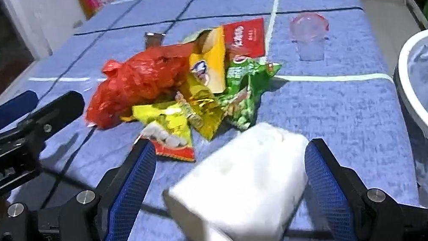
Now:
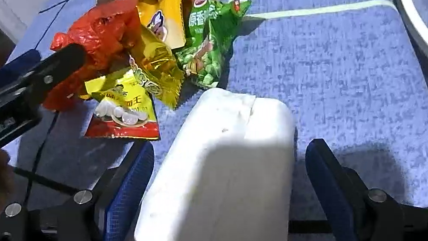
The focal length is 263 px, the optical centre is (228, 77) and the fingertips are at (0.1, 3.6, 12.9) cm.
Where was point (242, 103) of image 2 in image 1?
[277, 132]
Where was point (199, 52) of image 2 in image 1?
[236, 99]
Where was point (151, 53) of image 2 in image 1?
[197, 93]
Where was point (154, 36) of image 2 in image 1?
[197, 80]
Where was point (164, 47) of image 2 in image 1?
[207, 90]
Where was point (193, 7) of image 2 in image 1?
[233, 63]
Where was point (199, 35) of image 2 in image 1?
[235, 86]
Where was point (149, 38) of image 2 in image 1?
[193, 81]
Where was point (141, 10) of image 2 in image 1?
[190, 57]
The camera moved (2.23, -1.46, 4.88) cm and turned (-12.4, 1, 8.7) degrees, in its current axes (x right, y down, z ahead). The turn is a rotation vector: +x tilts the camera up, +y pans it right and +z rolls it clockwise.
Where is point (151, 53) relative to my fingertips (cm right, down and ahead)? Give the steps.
In image 1: (197, 93)
Lens distortion: small
Without the rotation = (197, 93) rotated by (12.4, -1, -8.7) degrees = (191, 41)
Disparity in x = 191 - 151 = 40 px
Pixels from centre = 191 - 228 = -37 px
Depth = (focal length * move right - pixels from centre * move ahead) / disparity = (263 * 2.23 - (-37) * 4.88) / 40 = (586.49 - (-180.56)) / 40 = 767.05 / 40 = 19.2 cm
Right of the camera ~ -5.8 cm
Down from the camera ~ -1.8 cm
Offset = (right, down, depth) - fingertips = (-5.8, -1.8, 19.2) - (0.1, 3.6, 12.9) = (-5.9, -5.4, 6.3) cm
Between the fingers? no
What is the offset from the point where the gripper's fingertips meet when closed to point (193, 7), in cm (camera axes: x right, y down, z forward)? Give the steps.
In image 1: (233, 63)
Lens distortion: small
Without the rotation = (233, 63) rotated by (12.4, -1, -8.7) degrees = (222, 4)
Disparity in x = 222 - 193 = 29 px
Pixels from centre = 222 - 228 = -6 px
Depth = (focal length * move right - pixels from centre * move ahead) / disparity = (263 * 2.23 - (-6) * 4.88) / 29 = (586.49 - (-29.28)) / 29 = 615.77 / 29 = 21.2 cm
Right of the camera ~ -2.9 cm
Down from the camera ~ -5.8 cm
Offset = (right, down, depth) - fingertips = (-2.9, -5.8, 21.2) - (0.1, 3.6, 12.9) = (-3.0, -9.4, 8.3) cm
Between the fingers? no
